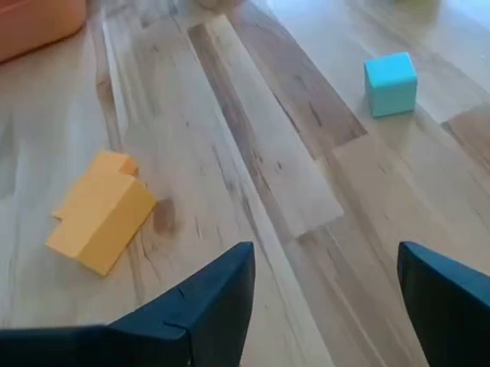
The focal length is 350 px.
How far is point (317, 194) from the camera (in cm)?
22.7
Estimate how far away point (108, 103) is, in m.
0.323
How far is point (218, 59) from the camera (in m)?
0.327
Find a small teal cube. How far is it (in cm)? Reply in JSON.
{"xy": [390, 70], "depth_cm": 23.2}
